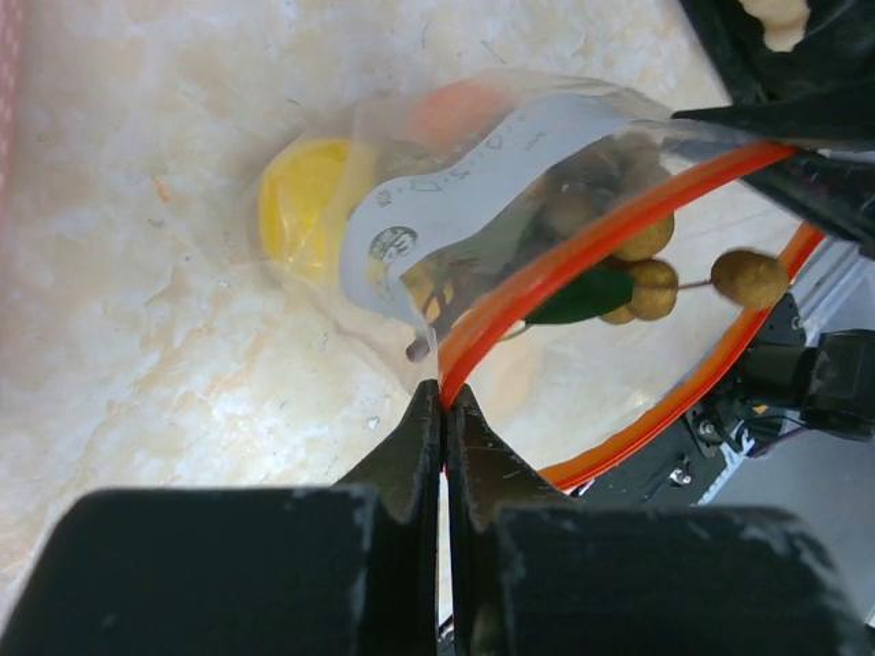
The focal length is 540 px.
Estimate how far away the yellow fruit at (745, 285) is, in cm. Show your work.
Physical size ≈ 1.8 cm
Edges: (737, 303), (761, 254)
Size in pixels = √((761 - 737)² + (303 - 254)²) = 55 px
Distance from the camera = focal length × physical size / size in pixels = 540 × 1.8 / 55 = 17.7 cm
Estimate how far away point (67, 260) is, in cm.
27.0
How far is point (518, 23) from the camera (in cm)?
38.6
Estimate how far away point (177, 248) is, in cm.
29.3
